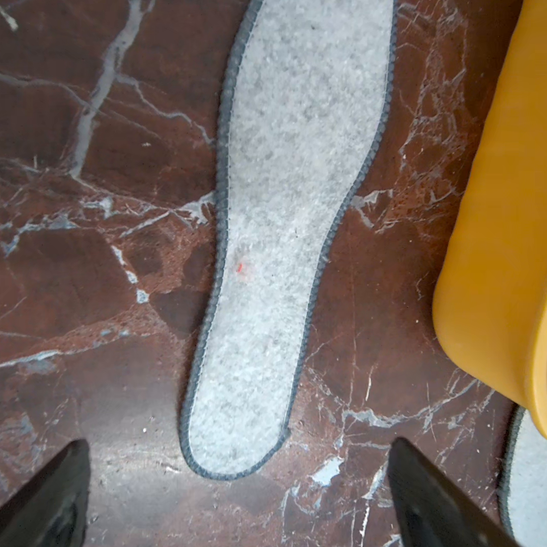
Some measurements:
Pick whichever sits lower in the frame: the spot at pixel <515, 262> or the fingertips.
The fingertips are lower in the frame.
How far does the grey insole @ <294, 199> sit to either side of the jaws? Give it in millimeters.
About 25 mm to the right, I think.
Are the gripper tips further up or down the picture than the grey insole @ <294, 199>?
In the picture, the gripper tips appear further down.
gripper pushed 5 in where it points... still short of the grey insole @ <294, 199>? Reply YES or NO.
NO
